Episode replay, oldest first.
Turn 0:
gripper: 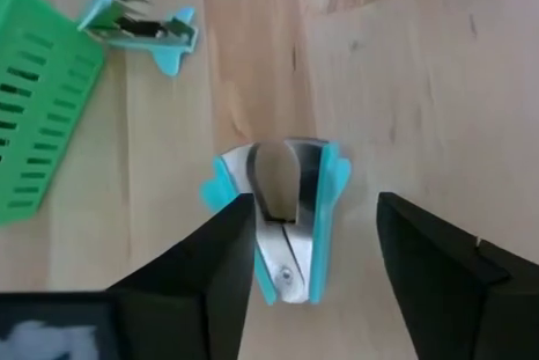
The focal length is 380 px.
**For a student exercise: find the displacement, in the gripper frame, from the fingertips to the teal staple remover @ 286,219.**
Left 1.2 cm, down 1.0 cm, forward 1.4 cm

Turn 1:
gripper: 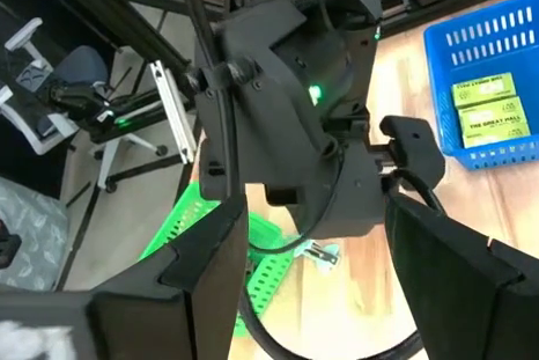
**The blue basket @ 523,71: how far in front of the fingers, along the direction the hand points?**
26.8 cm

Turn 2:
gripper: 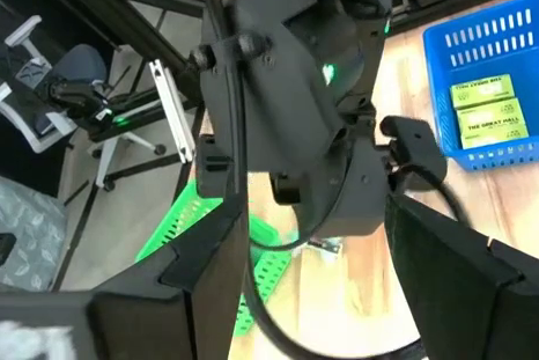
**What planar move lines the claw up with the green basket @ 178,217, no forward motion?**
Left 13.9 cm, down 16.7 cm

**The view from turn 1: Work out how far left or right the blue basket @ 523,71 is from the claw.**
Right 21.4 cm

